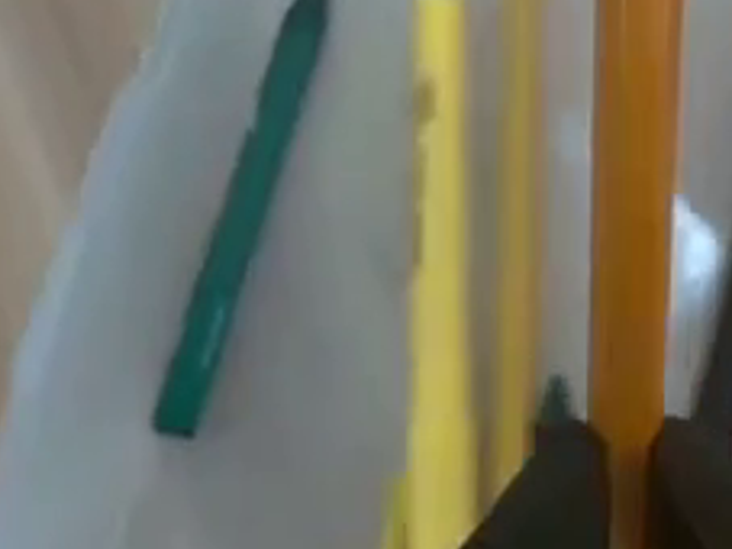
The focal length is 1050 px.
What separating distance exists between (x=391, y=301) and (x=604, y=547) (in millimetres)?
119

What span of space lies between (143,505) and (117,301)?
37 millimetres

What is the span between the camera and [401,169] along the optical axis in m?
0.193

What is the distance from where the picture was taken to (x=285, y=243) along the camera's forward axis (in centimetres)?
19.5

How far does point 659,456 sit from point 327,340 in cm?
10.7

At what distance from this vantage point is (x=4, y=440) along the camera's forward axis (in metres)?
0.199

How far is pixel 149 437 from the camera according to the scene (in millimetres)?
196

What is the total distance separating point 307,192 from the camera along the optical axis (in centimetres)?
19.5

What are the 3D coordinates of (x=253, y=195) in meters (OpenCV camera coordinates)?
(-0.019, -0.014, 0.191)

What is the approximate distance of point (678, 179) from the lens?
18.6 centimetres

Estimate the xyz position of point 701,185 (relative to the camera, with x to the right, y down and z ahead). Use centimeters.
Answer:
(6.1, -1.6, 18.6)

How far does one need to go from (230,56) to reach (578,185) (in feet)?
0.226

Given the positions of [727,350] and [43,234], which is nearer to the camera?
[727,350]

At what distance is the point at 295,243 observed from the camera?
0.194m

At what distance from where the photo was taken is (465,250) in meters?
0.181

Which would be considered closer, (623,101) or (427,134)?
(623,101)

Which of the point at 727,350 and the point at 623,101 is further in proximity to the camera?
the point at 727,350
